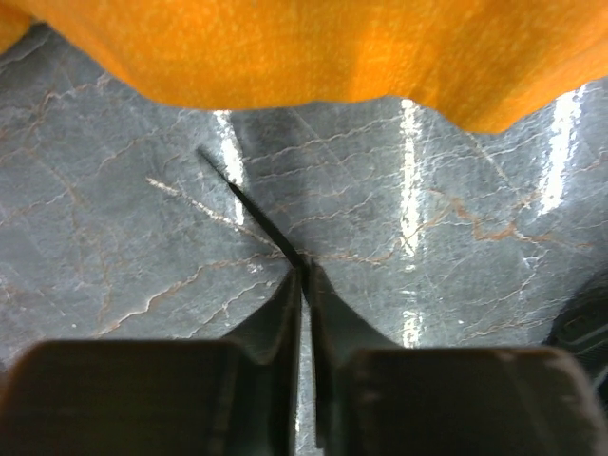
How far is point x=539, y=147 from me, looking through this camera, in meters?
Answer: 0.130 m.
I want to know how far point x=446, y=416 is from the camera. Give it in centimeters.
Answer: That's 3.0 cm.
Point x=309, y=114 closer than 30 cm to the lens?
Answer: yes
